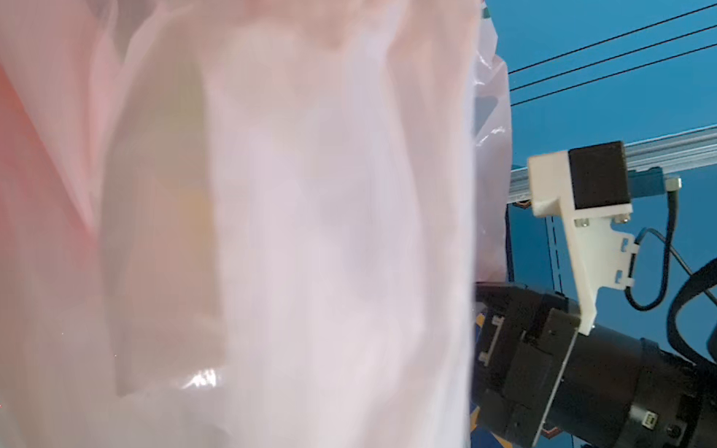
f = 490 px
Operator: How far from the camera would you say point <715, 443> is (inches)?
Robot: Maybe 9.4in.
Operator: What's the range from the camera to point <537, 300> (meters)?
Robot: That's 0.271m.
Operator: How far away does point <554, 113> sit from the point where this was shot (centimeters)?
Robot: 86.5cm, roughly.
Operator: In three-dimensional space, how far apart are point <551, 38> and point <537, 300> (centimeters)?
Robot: Estimated: 56.7cm.
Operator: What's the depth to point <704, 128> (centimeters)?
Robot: Around 87.9cm.
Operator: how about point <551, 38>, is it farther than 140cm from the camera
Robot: no
